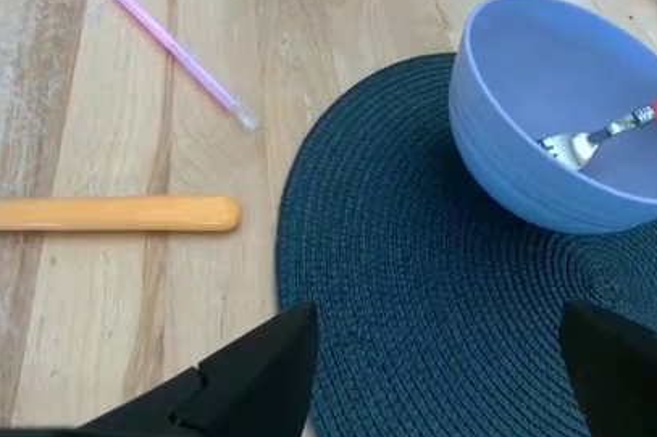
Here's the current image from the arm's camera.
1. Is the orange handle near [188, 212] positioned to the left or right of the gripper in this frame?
left
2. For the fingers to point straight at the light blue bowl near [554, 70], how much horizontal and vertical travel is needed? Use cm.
right 9.2 centimeters, then up 3.6 centimeters
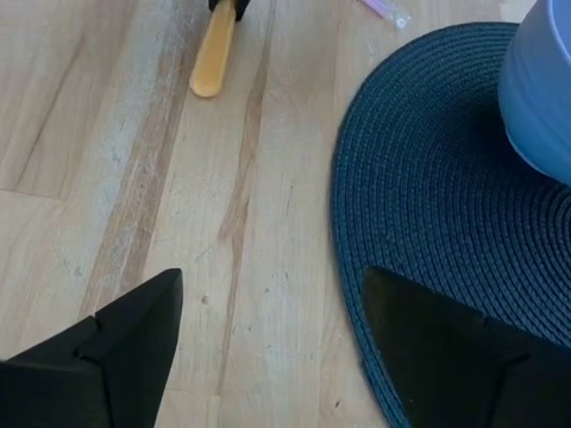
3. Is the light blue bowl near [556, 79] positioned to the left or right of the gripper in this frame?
right
